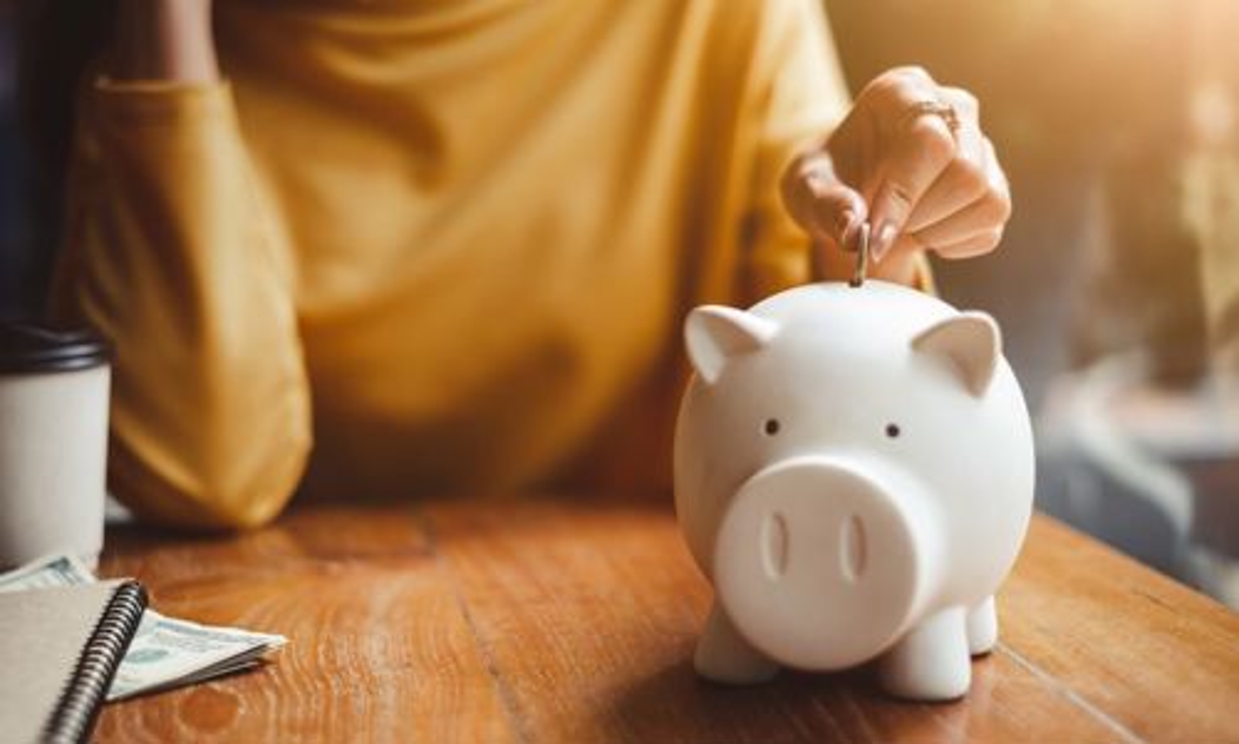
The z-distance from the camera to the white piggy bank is 75.3 centimeters.
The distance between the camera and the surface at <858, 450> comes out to 76.9 centimeters.
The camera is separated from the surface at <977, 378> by 78.4 centimeters.
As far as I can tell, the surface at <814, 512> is 75.8 centimeters from the camera.
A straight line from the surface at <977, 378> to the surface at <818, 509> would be 8.1 centimeters long.
